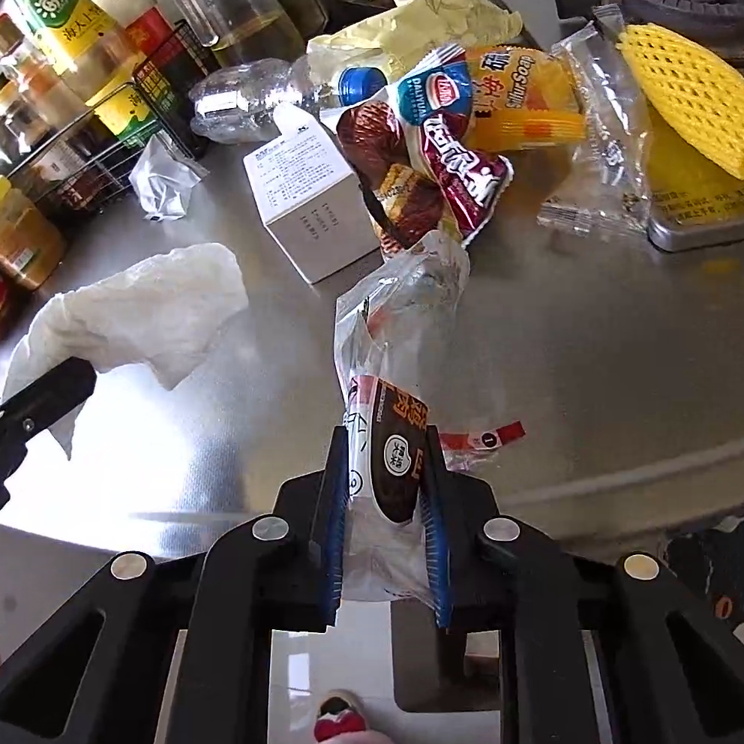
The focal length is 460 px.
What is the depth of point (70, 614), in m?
0.049
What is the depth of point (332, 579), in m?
0.068
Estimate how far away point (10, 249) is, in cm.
32.8
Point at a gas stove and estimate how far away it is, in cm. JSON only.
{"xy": [696, 2], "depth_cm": 19.7}
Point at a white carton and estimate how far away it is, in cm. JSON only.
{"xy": [306, 197], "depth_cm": 18.3}
